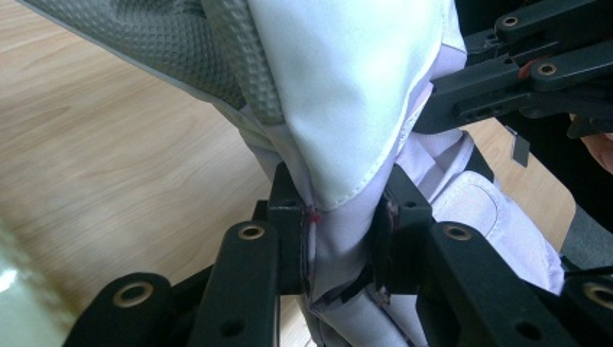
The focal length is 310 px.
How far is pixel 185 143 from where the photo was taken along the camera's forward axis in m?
0.264

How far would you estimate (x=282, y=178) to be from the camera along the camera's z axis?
0.088 m

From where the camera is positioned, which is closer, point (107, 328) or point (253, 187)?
point (107, 328)

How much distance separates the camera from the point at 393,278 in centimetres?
7.9

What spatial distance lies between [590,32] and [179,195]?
255 mm

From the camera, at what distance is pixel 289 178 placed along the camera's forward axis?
0.291ft

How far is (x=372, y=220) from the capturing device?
87 millimetres

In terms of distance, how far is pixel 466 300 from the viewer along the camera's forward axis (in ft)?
0.171

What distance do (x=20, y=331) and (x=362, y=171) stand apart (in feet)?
0.745

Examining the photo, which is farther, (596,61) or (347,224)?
(596,61)

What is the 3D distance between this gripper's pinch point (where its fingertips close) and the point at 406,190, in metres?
0.036

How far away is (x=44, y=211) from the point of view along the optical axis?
21.2 cm

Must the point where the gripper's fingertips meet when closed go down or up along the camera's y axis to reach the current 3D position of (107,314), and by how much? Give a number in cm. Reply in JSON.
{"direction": "down", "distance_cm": 1.6}

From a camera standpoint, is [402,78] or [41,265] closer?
[402,78]

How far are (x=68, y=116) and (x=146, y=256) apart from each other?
12.9 centimetres

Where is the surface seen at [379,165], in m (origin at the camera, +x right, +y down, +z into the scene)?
(0.018, -0.002, 0.077)

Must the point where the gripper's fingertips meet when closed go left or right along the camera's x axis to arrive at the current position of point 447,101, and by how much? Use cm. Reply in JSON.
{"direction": "right", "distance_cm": 3.8}

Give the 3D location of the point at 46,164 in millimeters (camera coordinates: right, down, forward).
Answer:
(-187, -7, 224)

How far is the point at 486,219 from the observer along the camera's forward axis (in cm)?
10.4

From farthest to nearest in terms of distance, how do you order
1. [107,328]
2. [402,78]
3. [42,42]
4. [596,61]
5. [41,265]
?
[42,42]
[41,265]
[596,61]
[402,78]
[107,328]

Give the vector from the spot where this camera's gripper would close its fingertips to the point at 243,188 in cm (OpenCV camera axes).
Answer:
(-6.2, 0.5, 15.0)

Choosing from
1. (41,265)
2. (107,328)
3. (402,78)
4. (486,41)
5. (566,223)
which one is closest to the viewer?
(107,328)

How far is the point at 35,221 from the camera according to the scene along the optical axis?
20.7 cm

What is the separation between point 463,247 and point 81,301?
0.754ft

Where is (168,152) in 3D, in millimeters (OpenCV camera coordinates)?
(-113, -17, 256)

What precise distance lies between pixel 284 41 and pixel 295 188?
0.121 ft

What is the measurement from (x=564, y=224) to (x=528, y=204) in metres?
0.052
